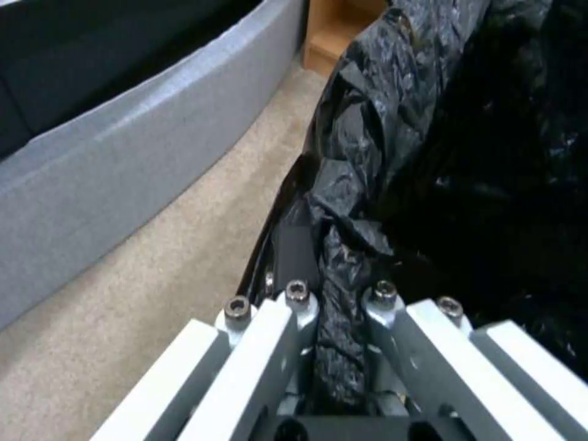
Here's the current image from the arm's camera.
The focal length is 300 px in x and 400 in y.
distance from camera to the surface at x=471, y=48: 16 cm
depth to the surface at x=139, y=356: 46 cm
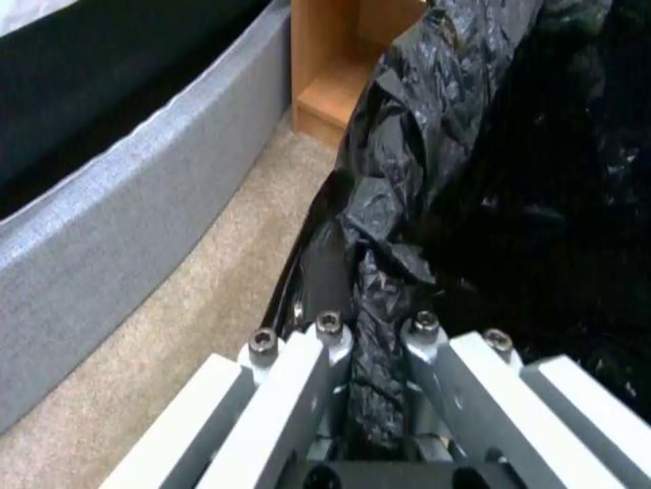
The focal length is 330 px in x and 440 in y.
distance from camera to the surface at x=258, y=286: 56 cm
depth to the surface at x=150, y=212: 47 cm
